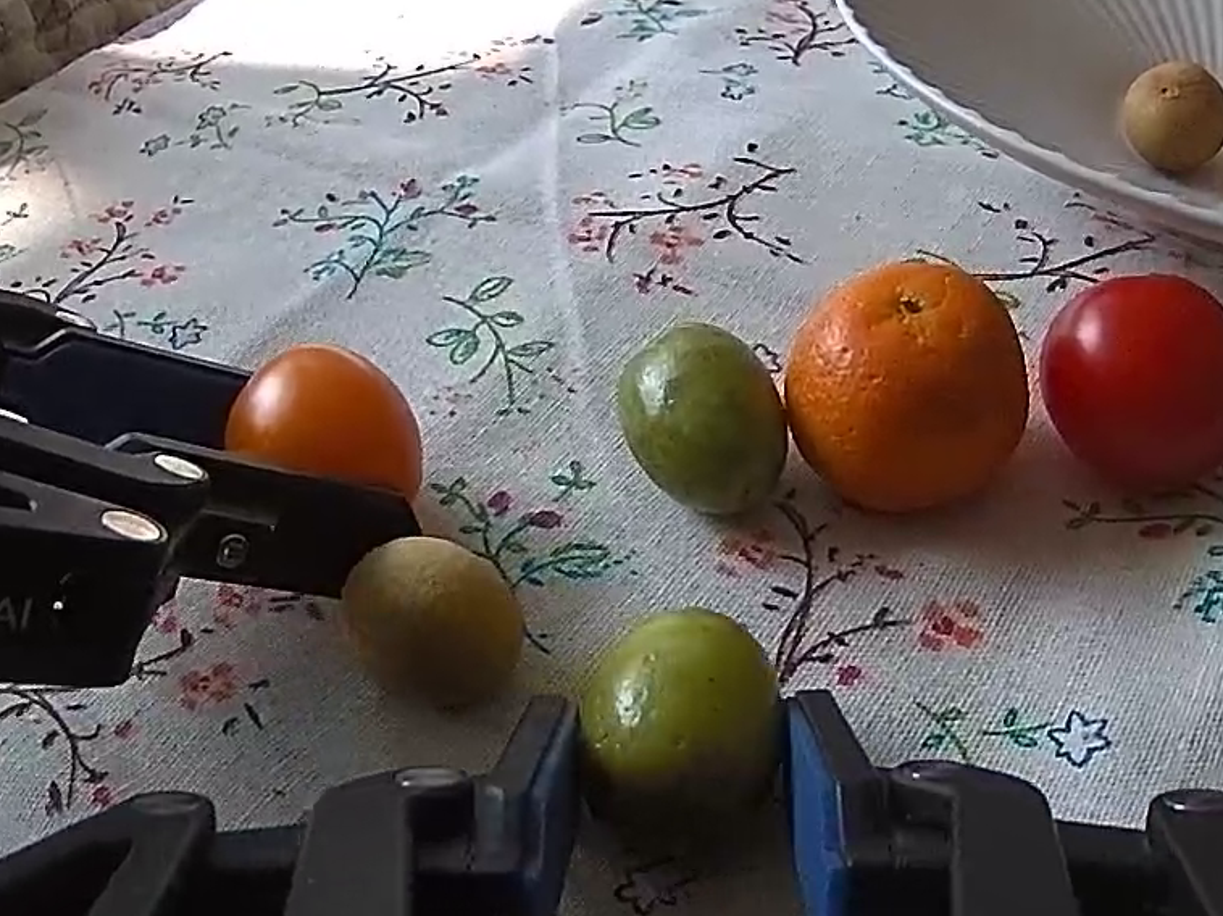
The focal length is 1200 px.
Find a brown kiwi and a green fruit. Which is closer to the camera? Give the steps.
Brown kiwi: at (431, 620), depth ≈ 16.7 cm
Green fruit: at (681, 700), depth ≈ 13.2 cm
Compare the depths: 13.2 < 16.7
Closer to the camera: green fruit
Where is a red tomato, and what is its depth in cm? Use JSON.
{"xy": [1141, 381], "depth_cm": 18.7}
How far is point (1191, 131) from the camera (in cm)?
25.2
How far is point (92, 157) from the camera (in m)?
0.318
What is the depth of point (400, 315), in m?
0.254
